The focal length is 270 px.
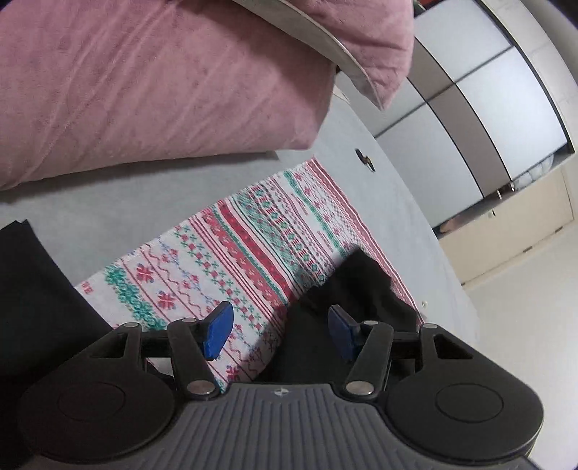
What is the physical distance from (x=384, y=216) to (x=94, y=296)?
0.656m

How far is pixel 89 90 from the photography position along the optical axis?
96mm

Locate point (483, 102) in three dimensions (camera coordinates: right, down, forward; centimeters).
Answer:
(143.8, -102.6, 127.1)

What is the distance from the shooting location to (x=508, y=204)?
179.0cm

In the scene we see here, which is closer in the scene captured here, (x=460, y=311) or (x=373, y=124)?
(x=460, y=311)

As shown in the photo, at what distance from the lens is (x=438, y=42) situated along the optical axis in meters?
1.248

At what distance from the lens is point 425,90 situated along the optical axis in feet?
4.831

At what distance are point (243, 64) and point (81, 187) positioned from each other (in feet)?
0.528

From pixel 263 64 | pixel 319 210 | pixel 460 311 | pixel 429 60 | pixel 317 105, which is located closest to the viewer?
pixel 263 64

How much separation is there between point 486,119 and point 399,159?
781 millimetres

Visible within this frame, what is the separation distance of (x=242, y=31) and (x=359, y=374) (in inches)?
8.14

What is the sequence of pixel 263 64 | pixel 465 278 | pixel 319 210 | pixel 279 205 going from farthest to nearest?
pixel 465 278 > pixel 319 210 > pixel 279 205 > pixel 263 64

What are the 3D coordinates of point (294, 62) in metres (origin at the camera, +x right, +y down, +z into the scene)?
(0.012, -0.167, 0.201)

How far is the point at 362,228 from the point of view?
1.672ft

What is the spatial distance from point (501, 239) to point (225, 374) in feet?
9.348

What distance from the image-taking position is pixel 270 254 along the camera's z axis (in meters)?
0.290

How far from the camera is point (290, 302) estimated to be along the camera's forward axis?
0.914 ft

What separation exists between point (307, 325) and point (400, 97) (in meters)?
1.956

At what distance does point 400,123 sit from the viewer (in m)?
1.668

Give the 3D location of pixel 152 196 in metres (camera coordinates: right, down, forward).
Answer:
(-0.117, -0.046, 0.218)

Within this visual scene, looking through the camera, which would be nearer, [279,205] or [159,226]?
[159,226]

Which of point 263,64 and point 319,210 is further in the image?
point 319,210

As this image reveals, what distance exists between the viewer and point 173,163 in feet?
0.823
